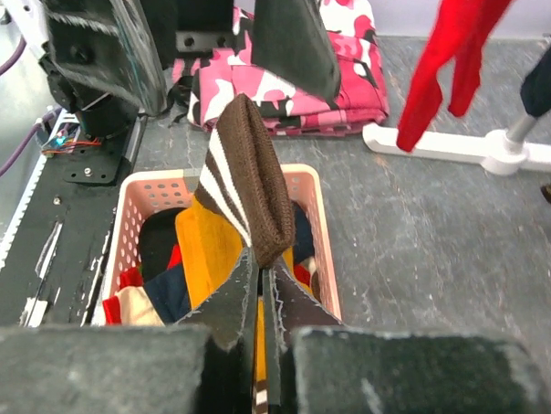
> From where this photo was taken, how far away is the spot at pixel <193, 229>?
17.0 in
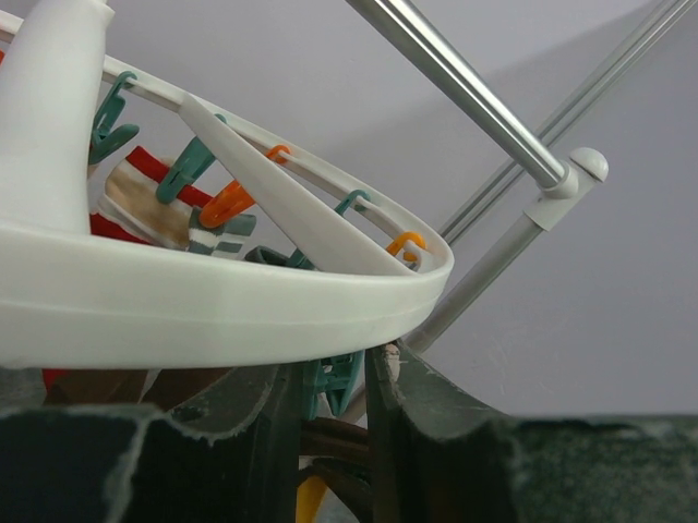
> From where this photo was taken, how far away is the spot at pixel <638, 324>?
26.1 in
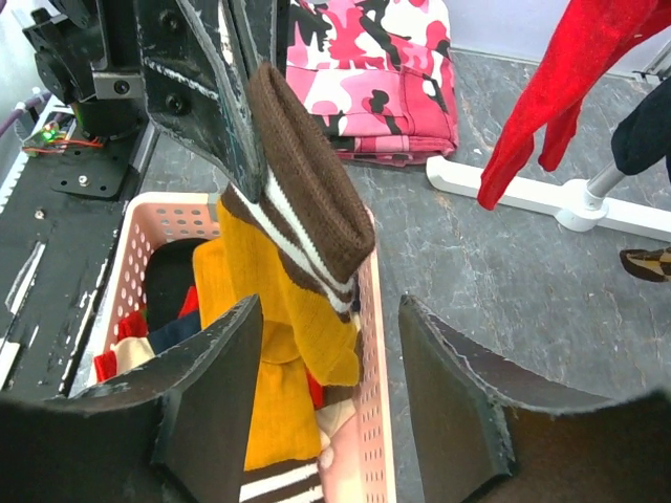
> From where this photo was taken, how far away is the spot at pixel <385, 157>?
20.7 in
